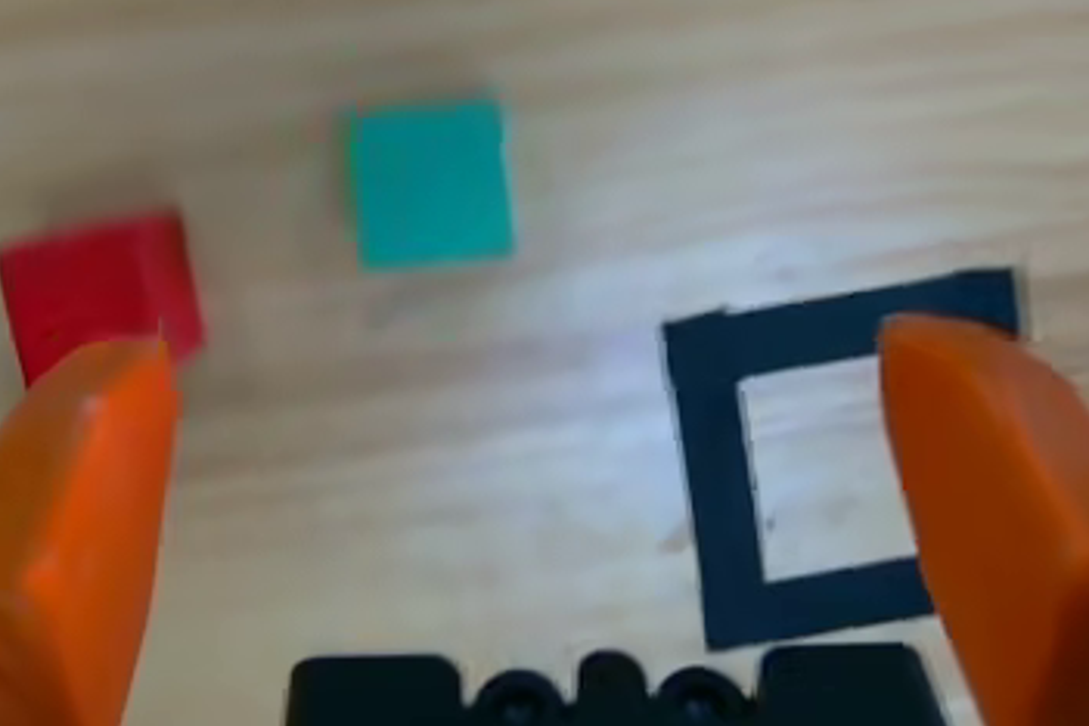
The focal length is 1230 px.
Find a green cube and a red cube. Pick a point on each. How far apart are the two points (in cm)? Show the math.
Green cube: pixel (429, 181), depth ≈ 30.7 cm
Red cube: pixel (97, 293), depth ≈ 31.2 cm
Difference in the image plane ≈ 8.9 cm
Depth difference = 31.2 − 30.7 = 0.5 cm
Straight-line distance = √(difference in the image plane² + depth difference²) = √(8.9² + 0.5²) = 8.9 cm
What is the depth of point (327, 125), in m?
0.345
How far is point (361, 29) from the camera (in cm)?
34.1
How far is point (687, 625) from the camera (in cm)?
36.6
